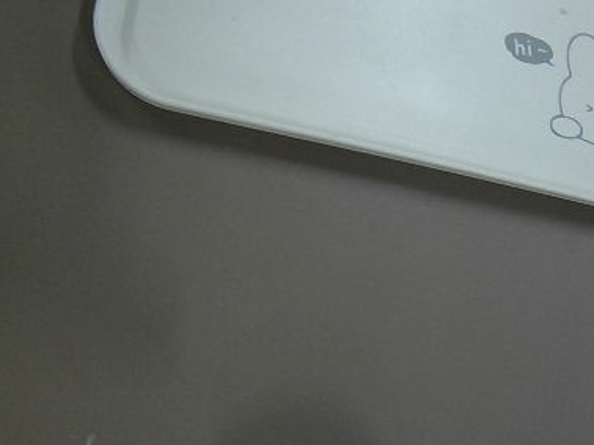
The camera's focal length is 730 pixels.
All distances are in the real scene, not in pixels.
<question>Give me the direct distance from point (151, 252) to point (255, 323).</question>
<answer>4.9 cm</answer>
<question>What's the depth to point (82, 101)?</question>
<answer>29.9 cm</answer>
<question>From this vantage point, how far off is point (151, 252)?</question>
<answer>29.3 cm</answer>
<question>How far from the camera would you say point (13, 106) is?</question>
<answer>29.2 cm</answer>
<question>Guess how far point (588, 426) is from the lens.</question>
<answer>32.7 cm</answer>
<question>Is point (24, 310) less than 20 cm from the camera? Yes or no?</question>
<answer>no</answer>
